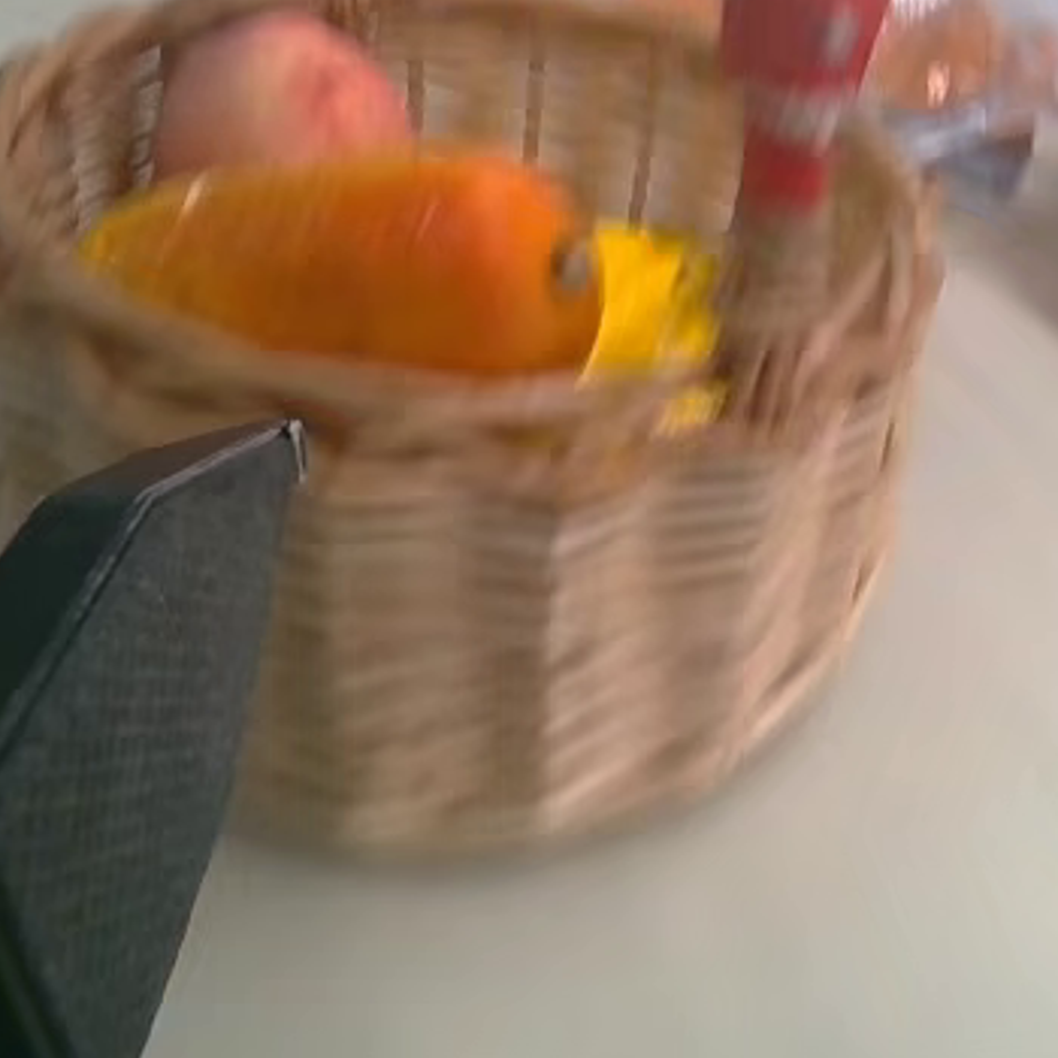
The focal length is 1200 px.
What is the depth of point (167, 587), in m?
0.075
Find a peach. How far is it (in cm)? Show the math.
Pixel: (273, 89)
Edge pixels: (162, 101), (384, 77)
Size in the image = √((384 − 162)² + (101 − 77)²) = 223 px
Physical size ≈ 5.2 cm
Distance from the camera = focal length × physical size / size in the image = 1200 × 5.2 / 223 = 28.0 cm
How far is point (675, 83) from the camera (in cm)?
32.6
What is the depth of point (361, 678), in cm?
18.2
